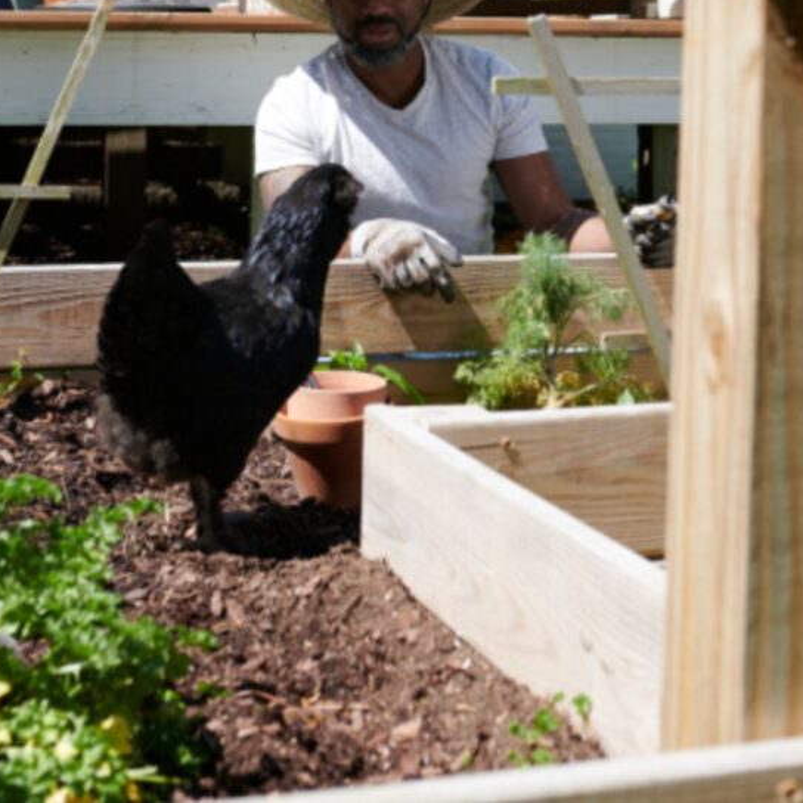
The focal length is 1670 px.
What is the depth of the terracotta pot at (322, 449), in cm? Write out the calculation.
Edge pixels: (350, 370), (318, 502)
Physical size ≈ 27.7 cm
Size in pixels = √((350 - 318)² + (502 - 370)²) = 136 px
Distance from the camera = focal length × physical size / size in pixels = 1670 × 27.7 / 136 = 340.1 cm
